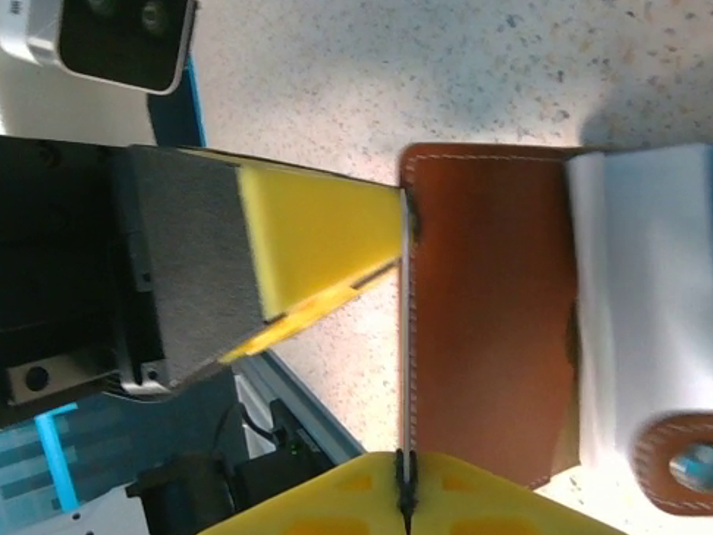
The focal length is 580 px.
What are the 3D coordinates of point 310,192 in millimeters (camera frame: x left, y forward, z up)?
(10, 130, 17)

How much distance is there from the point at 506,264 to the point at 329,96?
22.2cm

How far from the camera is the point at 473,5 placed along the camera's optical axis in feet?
0.67

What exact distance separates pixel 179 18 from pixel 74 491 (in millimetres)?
724

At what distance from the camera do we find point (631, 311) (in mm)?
139

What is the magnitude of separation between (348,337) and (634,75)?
26.8 centimetres

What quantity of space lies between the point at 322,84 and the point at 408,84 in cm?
9.9

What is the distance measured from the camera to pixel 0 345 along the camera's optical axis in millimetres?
140

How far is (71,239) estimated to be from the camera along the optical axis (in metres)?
0.15

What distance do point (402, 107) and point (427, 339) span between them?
0.15 metres

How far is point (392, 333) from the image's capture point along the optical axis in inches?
12.75

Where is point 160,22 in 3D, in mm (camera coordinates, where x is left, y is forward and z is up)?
(57, 172, 72)

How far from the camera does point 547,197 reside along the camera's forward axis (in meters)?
0.15

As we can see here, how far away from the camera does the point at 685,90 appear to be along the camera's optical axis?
138 millimetres

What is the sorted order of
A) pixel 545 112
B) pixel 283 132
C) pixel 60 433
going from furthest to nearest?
pixel 60 433 > pixel 283 132 > pixel 545 112

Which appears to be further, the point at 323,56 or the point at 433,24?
the point at 323,56

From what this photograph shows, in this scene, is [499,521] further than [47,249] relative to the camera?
No

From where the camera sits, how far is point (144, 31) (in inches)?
6.66

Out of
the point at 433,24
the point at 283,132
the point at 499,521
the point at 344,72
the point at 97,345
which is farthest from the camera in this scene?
the point at 283,132

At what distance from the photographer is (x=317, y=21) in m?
0.33

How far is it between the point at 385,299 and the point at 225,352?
7.60 inches

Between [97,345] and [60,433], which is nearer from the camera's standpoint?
[97,345]

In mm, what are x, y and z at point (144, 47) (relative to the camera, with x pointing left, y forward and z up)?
(61, 171, 64)
